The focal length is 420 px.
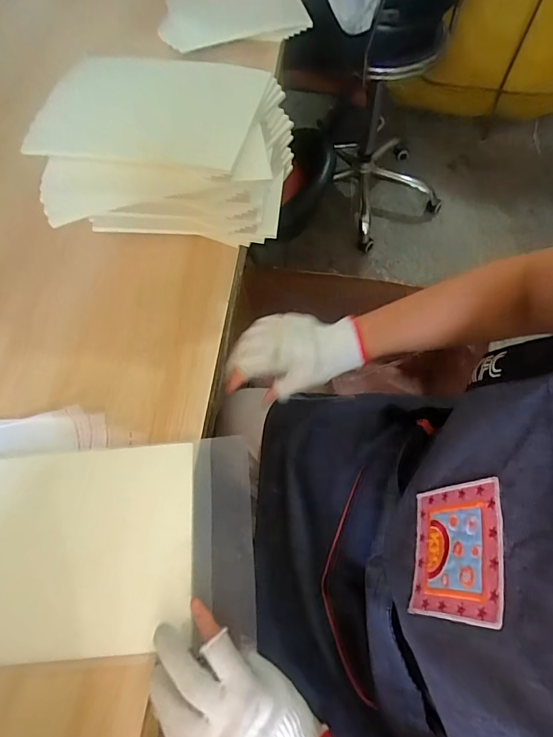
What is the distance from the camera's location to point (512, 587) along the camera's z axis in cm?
22.3

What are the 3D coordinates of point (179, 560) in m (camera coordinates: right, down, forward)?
(-0.094, 0.186, 0.412)

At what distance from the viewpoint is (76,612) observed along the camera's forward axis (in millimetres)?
393

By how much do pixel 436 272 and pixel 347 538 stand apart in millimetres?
1302

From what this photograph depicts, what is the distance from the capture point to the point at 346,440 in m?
0.547

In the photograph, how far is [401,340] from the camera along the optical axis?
0.470 m

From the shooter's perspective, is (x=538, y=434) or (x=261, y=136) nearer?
(x=538, y=434)

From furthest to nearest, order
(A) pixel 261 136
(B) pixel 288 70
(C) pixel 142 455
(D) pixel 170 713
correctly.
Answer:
(B) pixel 288 70 > (A) pixel 261 136 > (C) pixel 142 455 > (D) pixel 170 713

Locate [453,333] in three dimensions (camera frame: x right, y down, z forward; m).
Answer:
(0.189, -0.037, 0.450)

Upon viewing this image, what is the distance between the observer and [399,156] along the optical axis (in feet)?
5.745

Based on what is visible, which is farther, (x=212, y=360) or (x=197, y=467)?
(x=212, y=360)

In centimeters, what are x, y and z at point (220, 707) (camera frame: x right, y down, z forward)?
(-4.5, 27.2, 34.2)

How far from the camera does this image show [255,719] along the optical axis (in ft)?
1.131

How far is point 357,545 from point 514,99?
6.610 feet

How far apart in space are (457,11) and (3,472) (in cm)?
146.5

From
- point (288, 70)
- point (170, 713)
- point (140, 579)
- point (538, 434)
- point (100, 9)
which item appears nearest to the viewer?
point (538, 434)

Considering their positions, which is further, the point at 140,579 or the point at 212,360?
the point at 212,360

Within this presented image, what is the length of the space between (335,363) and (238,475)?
0.161 m

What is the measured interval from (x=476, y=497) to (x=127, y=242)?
0.501 m

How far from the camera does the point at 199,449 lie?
1.506ft

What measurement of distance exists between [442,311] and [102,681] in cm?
47.1

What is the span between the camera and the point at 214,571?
40.7 centimetres

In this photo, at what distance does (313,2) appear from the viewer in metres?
0.991
